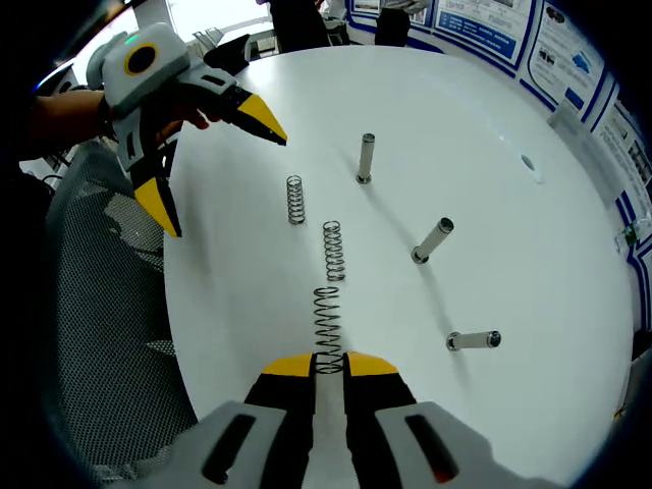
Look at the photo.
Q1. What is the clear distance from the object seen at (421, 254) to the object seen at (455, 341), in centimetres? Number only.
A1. 6.7

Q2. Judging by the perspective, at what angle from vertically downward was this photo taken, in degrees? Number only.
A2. 25

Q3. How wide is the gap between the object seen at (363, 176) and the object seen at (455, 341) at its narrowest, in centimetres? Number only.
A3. 16.6

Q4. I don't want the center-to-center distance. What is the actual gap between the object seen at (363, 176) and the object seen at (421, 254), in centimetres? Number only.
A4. 8.6

